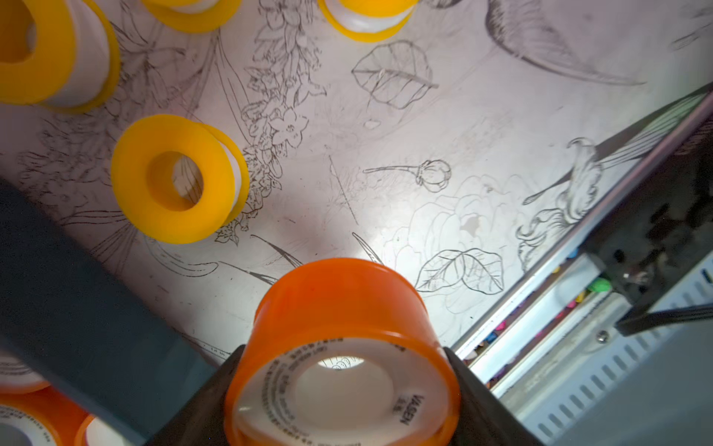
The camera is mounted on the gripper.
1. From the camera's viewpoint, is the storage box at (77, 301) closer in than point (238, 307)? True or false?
True
